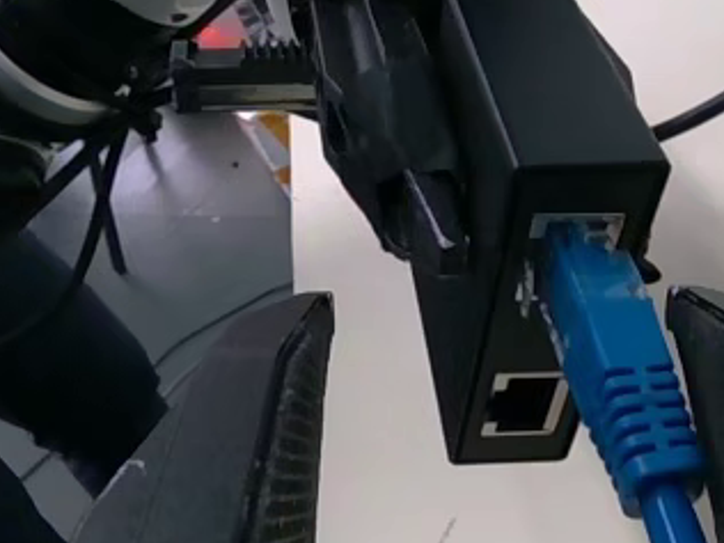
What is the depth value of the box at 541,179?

10.2 cm.

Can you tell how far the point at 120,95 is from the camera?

28.9 cm.

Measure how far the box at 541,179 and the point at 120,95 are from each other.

21.5 cm.

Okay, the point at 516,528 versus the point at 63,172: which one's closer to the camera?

The point at 516,528.

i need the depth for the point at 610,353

9.4 cm.

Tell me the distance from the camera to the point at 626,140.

10.5 cm.

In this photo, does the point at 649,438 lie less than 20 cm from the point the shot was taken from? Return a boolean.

True

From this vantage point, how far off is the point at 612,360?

9.3 cm.

